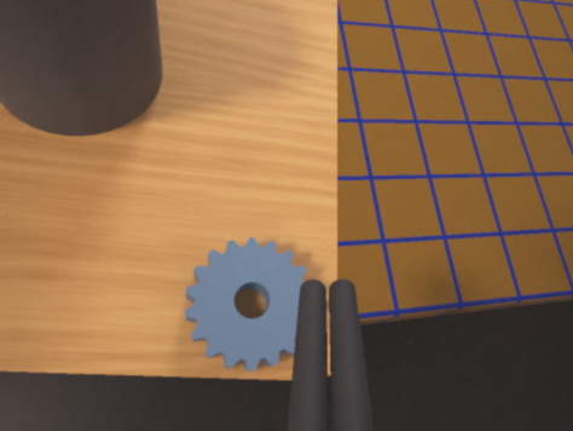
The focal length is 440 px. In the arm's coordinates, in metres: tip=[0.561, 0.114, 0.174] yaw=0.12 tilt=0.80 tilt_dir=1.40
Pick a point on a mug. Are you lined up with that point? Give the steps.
Mug: at (79, 46)
Spot straight below the gripper: (279, 334)
Error right in the picture ≈ -0.090 m
Error up in the picture ≈ 0.100 m
Picture right, in the arm's axes = (cos(yaw), sin(yaw)) = (cos(0.12), sin(0.12)) = (0.993, 0.120)
Picture up, in the arm's axes = (-sin(yaw), cos(yaw)) = (-0.120, 0.993)
Move = error right · picture right + error up · picture up = -0.090 · (0.993, 0.120) + 0.100 · (-0.120, 0.993) = (-0.101, 0.088) m
Goal = tip + move = (0.561, 0.114) + (-0.101, 0.088) = (0.460, 0.202) m
Distance to move = √((-0.101)² + 0.088²) = 0.134 m
Lined up (within 0.02 m)? 0.134 ≥ 0.02, so no
